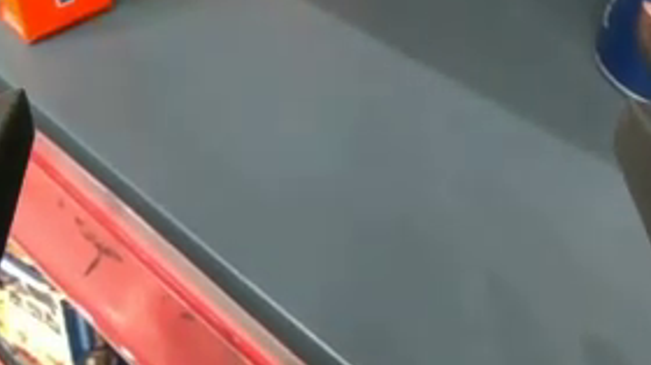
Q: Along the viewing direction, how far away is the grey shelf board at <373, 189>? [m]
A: 0.274
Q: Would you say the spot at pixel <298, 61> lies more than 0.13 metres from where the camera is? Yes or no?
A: yes
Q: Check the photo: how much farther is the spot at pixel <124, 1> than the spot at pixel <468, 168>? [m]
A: 0.059
